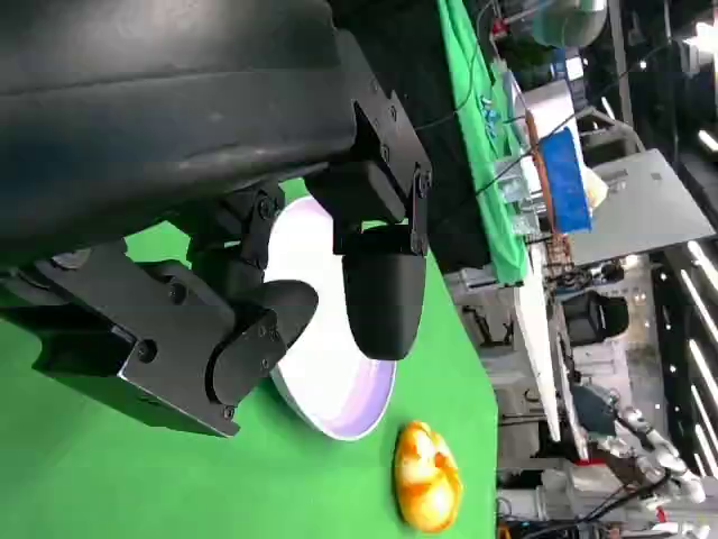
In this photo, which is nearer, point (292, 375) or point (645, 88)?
point (292, 375)

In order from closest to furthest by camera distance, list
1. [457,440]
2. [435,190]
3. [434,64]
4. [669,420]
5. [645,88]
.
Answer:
[457,440] → [434,64] → [435,190] → [669,420] → [645,88]

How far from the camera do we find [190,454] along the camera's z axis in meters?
0.231

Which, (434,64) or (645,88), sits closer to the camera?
(434,64)

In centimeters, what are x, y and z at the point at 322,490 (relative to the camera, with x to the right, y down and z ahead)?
(-3.1, 16.2, 32.5)

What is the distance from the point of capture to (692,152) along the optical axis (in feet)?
16.956

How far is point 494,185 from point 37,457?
2.973ft

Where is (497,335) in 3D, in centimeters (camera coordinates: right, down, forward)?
(102.9, 50.0, 344.0)

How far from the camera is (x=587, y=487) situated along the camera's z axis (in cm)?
222.3

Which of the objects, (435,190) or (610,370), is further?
(610,370)

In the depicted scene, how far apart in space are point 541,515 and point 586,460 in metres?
0.384

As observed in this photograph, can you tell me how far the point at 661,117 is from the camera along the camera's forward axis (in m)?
5.173

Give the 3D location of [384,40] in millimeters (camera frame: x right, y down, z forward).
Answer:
(35, -423, 805)

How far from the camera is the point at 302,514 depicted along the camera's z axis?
0.299m

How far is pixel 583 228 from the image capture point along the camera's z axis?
1.040 meters

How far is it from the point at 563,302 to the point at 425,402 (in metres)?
3.058

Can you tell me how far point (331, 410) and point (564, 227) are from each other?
35.17 inches

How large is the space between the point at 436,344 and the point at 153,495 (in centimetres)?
48.3

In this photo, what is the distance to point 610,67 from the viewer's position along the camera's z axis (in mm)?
4930

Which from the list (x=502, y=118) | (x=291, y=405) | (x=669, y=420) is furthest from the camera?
(x=669, y=420)

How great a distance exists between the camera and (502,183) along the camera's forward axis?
0.973 meters

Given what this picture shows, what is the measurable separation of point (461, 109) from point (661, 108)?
5643 mm

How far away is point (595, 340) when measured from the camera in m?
3.126
